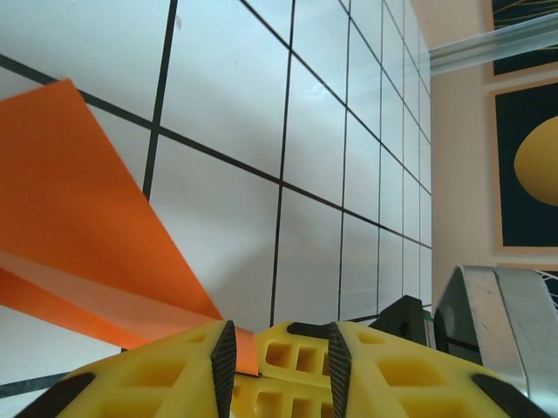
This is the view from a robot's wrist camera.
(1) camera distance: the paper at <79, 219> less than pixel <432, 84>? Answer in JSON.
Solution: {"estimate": true}
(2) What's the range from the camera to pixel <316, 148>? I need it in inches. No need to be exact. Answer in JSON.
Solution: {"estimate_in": 11}
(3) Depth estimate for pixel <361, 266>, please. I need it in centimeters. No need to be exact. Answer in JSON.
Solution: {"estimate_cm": 35}
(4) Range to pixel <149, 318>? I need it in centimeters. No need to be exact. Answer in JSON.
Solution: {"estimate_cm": 13}
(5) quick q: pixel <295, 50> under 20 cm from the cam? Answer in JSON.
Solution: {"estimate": false}
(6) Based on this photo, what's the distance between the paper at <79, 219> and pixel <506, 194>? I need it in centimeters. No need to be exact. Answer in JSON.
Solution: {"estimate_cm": 73}
